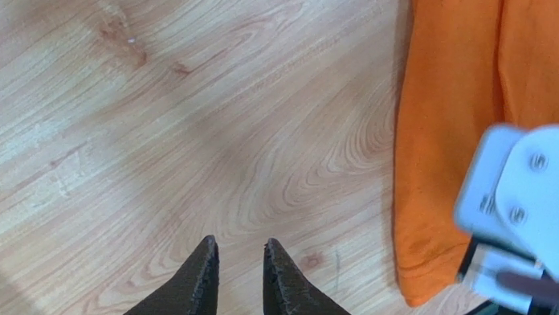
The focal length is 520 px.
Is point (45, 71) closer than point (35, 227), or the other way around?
point (45, 71)

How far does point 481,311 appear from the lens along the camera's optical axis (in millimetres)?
386

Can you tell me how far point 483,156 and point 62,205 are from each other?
0.194m

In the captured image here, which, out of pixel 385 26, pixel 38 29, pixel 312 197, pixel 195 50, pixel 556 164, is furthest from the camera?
pixel 312 197

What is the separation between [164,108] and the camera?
253 millimetres

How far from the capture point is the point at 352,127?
0.955 feet

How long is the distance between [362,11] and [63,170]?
16.8 centimetres

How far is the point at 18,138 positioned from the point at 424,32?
20.7 centimetres

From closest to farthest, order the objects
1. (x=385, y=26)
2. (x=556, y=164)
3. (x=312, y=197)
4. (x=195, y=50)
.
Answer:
(x=556, y=164)
(x=195, y=50)
(x=385, y=26)
(x=312, y=197)

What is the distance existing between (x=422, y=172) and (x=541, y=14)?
10.4 centimetres

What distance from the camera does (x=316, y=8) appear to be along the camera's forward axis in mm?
259

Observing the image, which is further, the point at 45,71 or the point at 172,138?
the point at 172,138

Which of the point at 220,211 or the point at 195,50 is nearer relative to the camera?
the point at 195,50

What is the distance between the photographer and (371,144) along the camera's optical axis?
0.980 feet

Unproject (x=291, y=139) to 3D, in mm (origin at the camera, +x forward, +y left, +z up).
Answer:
(282, -6, 9)

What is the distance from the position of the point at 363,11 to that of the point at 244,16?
6.2 cm

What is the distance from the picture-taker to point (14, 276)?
25.9 cm

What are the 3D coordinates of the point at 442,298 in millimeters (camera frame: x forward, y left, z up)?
(366, -113, -98)

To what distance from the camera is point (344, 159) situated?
29.7cm

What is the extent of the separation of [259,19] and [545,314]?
0.181 metres

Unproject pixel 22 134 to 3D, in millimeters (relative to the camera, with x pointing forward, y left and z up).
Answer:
(236, 120, 11)

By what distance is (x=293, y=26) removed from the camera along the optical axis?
259mm

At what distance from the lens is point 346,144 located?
11.58 inches
